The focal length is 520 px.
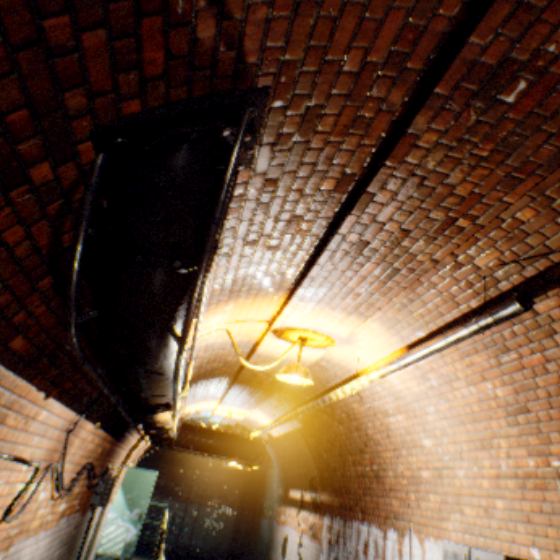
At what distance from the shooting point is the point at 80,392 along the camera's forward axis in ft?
16.9

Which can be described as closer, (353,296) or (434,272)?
(434,272)

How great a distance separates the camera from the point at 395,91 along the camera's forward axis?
2.32 m

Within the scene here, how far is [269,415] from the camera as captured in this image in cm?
1346

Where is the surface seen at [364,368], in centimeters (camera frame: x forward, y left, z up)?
(687, -115, -112)

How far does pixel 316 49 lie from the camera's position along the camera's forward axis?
202 centimetres

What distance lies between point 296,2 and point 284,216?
1.90 meters

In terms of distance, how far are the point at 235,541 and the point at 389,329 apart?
17.5 m

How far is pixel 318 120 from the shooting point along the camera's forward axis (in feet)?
8.28

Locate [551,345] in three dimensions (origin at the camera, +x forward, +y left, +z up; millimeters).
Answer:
(3799, -2082, -492)

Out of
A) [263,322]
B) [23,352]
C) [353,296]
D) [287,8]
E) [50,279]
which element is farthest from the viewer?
[263,322]

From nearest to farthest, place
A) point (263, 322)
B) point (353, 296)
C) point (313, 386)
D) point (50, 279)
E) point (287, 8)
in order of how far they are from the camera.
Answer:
point (287, 8)
point (50, 279)
point (353, 296)
point (263, 322)
point (313, 386)

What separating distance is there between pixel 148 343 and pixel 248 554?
63.9ft

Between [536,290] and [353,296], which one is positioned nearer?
[536,290]

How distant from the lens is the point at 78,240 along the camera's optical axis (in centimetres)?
223

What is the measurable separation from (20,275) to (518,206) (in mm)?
2693

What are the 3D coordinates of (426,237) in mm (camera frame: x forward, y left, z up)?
(3392, -1003, 300)

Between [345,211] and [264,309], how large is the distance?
264cm

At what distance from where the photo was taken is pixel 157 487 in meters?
20.7

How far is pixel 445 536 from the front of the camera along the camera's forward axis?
6.32 metres

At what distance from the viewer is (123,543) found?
13.8 m

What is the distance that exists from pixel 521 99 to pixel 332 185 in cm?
135

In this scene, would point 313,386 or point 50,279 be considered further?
point 313,386
